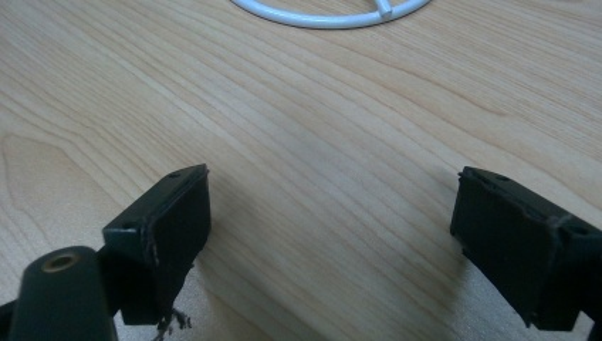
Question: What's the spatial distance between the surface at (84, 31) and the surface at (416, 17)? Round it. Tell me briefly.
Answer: Somewhere around 16cm.

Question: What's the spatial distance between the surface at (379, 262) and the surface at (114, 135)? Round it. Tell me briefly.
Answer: Somewhere around 11cm.

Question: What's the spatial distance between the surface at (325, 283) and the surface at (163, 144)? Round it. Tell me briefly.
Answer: Somewhere around 8cm.

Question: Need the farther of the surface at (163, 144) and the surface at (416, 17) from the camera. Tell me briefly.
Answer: The surface at (416, 17) is deeper.

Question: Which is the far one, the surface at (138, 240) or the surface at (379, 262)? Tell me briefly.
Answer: The surface at (379, 262) is further away.

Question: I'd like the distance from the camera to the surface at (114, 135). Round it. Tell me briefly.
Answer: The depth is 12cm.

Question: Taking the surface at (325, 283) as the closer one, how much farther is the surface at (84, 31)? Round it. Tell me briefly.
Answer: Roughly 5cm farther from the camera.

